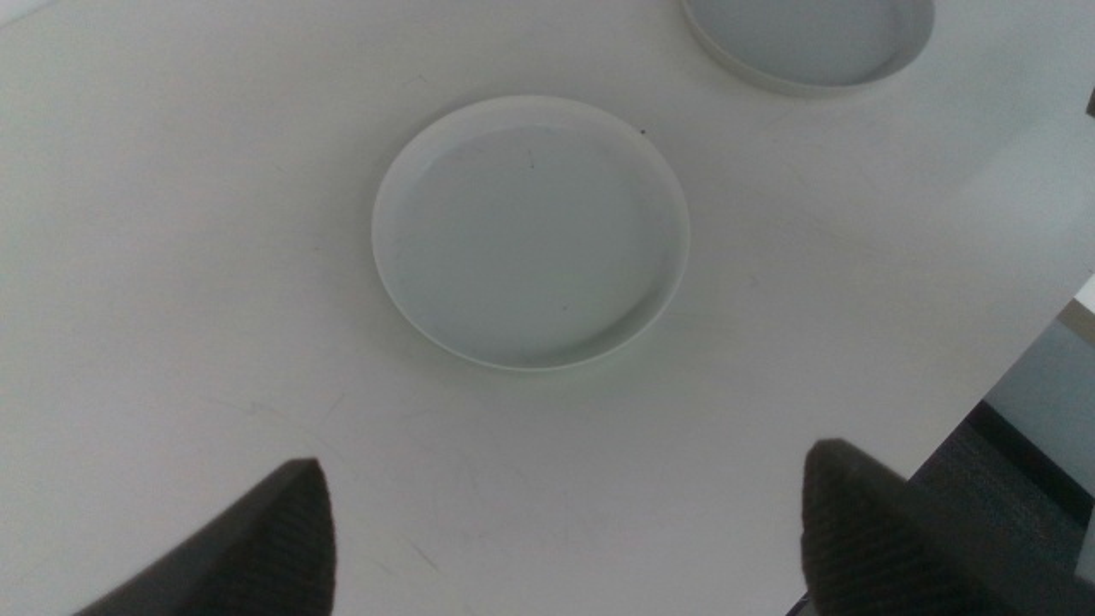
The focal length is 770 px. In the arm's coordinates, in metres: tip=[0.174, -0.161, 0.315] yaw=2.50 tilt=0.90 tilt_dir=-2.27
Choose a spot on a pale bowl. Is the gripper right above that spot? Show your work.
Pale bowl: pixel (531, 230)
Spot straight below the gripper: below the image
Offset right in the image: about 0.002 m
Offset up in the image: about 0.244 m
Image right, in the arm's axes = (cos(yaw), sin(yaw)) = (cos(2.50), sin(2.50)) = (-0.801, 0.598)
Image up, in the arm's axes = (-sin(yaw), cos(yaw)) = (-0.598, -0.801)
Move = offset right * image right + offset up * image up = 0.002 * (-0.801, 0.598) + 0.244 * (-0.598, -0.801) = (-0.148, -0.194) m
Goal = tip + move = (0.174, -0.161) + (-0.148, -0.194) = (0.026, -0.355) m
Distance to move = sqrt((-0.148)^2 + (-0.194)^2) = 0.244 m
Lined up (within 0.02 m)? 0.244 >= 0.02, so no
